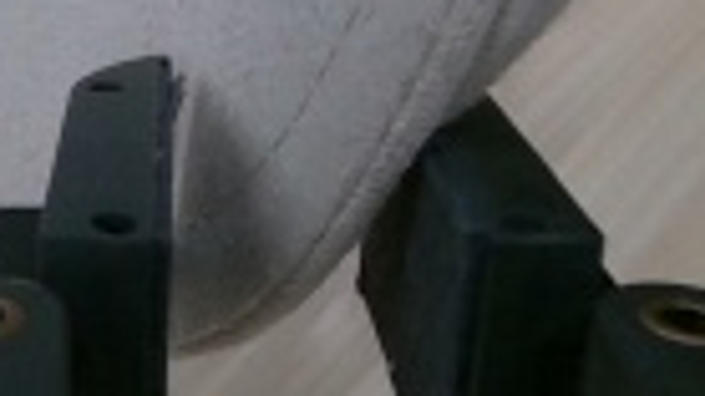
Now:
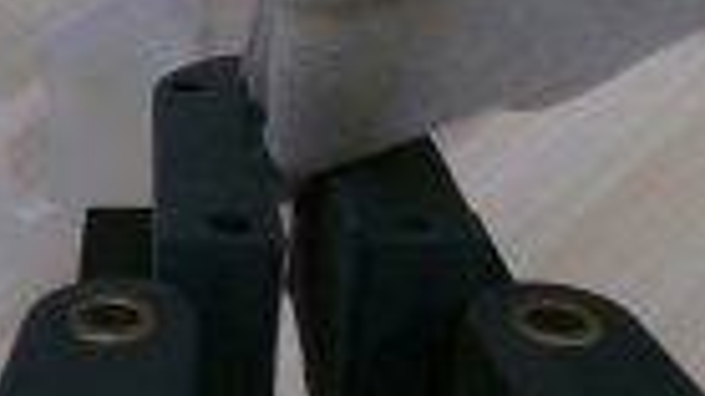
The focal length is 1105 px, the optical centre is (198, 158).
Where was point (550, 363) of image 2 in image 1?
on the gripper
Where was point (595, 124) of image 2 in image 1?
hidden
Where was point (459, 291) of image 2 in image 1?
on the gripper
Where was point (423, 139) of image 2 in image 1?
on the gripper
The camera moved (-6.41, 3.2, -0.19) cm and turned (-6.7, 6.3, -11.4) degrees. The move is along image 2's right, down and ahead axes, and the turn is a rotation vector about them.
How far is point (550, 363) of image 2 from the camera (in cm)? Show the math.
Match in image 1: it moves with the camera, so can't triangulate
Depth ≈ 7.3 cm
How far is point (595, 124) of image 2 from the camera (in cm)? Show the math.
Match in image 1: hidden, so can't triangulate
Depth ≈ 24.1 cm
